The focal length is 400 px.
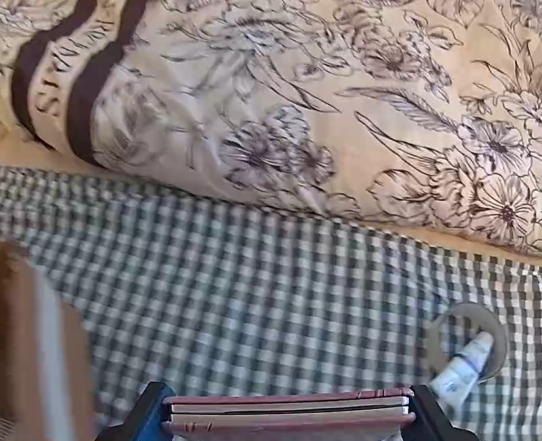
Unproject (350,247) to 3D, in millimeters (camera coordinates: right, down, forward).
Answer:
(77, 25, 385)

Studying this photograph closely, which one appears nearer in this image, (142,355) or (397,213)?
(142,355)

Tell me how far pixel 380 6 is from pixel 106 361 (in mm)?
508

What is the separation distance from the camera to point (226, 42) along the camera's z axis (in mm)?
444

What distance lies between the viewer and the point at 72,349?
0.247m

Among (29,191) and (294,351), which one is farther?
(29,191)

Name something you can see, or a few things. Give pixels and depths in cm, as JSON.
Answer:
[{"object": "green-and-white checked cloth", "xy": [303, 297], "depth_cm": 35.9}, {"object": "flat pink case", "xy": [288, 418], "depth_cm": 9.5}, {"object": "floral quilt", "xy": [270, 55], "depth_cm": 43.2}]

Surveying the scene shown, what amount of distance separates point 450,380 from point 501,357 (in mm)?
75

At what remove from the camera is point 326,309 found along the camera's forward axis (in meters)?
0.355

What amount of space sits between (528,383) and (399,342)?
5.90 inches

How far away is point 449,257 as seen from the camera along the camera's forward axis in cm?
39.5

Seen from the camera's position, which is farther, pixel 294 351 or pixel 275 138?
pixel 275 138

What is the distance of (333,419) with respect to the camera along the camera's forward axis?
9.5 centimetres

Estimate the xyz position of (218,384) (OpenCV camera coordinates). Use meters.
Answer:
(-0.044, 0.132, 0.307)

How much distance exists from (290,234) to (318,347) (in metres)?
0.115

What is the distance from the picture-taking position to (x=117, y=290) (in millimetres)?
348

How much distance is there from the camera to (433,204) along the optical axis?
378mm

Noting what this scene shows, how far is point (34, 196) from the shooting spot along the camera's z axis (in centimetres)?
39.5
